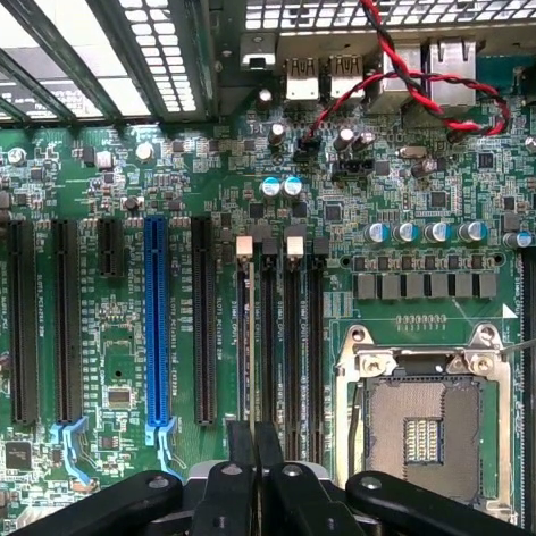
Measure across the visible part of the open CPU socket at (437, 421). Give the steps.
Physical span ≈ 7.6 cm
Edge pixels: (337, 423), (511, 421)
Apparent span = √((511 − 337)² + (423 − 421)²) = 174 px
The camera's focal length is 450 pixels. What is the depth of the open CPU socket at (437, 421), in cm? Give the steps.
Depth = focal length × physical span / apparent span = 450 × 7.6 / 174 = 19.7 cm
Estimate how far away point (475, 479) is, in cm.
19.5
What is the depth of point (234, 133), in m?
0.200
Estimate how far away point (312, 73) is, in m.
0.181
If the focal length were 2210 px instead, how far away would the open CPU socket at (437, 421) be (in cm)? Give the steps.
Depth = focal length × physical span / apparent span = 2210 × 7.6 / 174 = 96.5 cm
